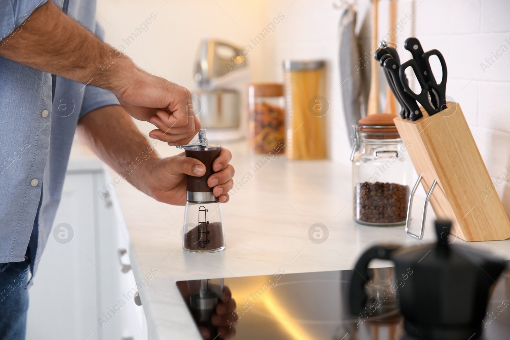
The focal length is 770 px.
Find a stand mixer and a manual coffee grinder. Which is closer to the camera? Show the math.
Stand mixer: pixel (221, 89), depth ~ 240.9 cm
Manual coffee grinder: pixel (202, 203), depth ~ 122.6 cm
Comparison: 122.6 < 240.9
Answer: manual coffee grinder
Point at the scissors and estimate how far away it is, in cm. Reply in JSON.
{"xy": [425, 77], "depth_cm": 124.1}
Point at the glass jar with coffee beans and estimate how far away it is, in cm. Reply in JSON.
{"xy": [380, 172], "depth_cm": 138.4}
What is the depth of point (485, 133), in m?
1.36
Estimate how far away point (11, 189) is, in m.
1.26
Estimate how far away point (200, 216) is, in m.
1.24
